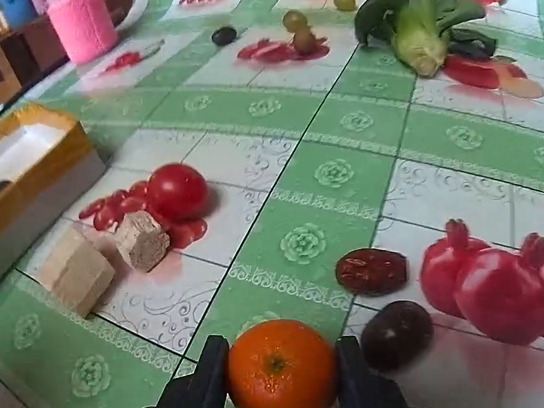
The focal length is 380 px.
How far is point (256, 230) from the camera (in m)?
0.183
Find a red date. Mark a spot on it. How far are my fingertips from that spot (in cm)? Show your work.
Where the fingertips would meet: at (279, 352), depth ≈ 12.9 cm
Red date: at (371, 272), depth ≈ 14.3 cm
Ahead = object depth - fingertip depth = 14.3 - 12.9 = 1.4 cm
Right of the fingertips ≈ 3.6 cm
Down from the fingertips ≈ -2.7 cm
Total distance = sqrt(ahead^2 + right^2 + down^2) = sqrt(1.4^2 + 3.6^2 + (-2.7)^2) = 4.7 cm
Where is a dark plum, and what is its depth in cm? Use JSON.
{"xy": [398, 335], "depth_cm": 11.9}
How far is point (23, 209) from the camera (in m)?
0.194
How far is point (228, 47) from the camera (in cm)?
34.3
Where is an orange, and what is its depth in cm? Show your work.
Pixel: (281, 373)
Edge pixels: (229, 376), (335, 376)
Span in pixels = 335 - 229 = 106 px
Real span ≈ 3.0 cm
Distance = focal length * real span / span in pixels = 380 * 3.0 / 106 = 10.8 cm
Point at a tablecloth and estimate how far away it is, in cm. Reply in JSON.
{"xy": [342, 134], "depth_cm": 21.9}
